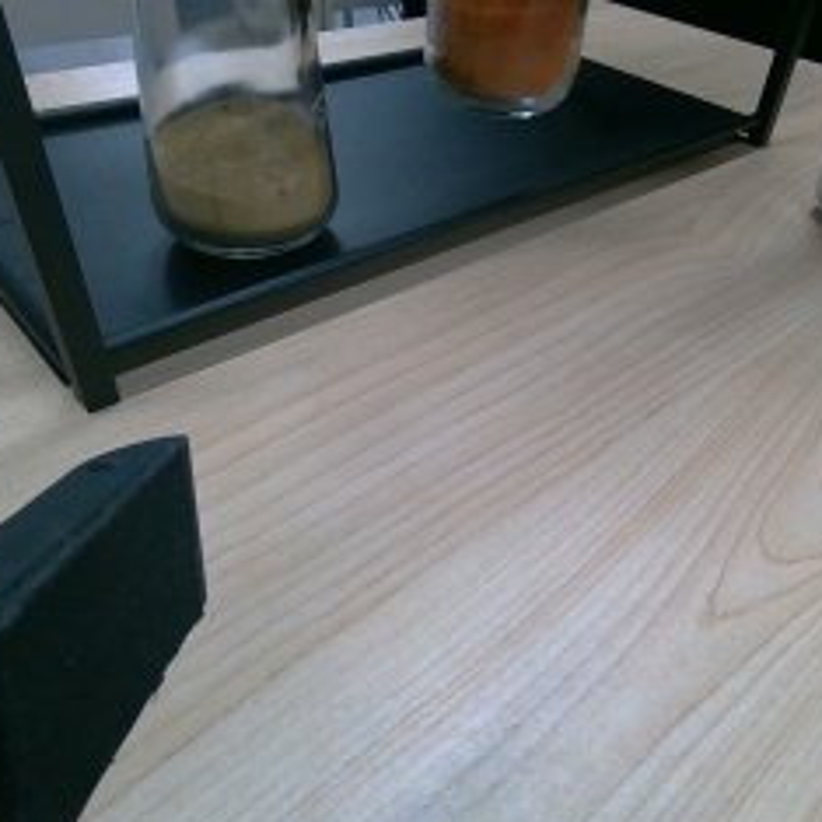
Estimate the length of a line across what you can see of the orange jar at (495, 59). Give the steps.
Real size ≈ 6.0 cm
Edge pixels: (424, 59), (578, 59)
Apparent size = 578 - 424 = 154 px
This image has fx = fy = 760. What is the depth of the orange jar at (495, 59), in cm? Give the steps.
Distance from the camera = focal length × real size / apparent size = 760 × 6.0 / 154 = 29.6 cm
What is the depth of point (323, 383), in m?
0.249
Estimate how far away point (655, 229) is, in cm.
35.1
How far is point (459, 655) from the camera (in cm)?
17.6
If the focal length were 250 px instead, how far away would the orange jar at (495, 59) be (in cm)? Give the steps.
Distance from the camera = focal length × real size / apparent size = 250 × 6.0 / 154 = 9.7 cm
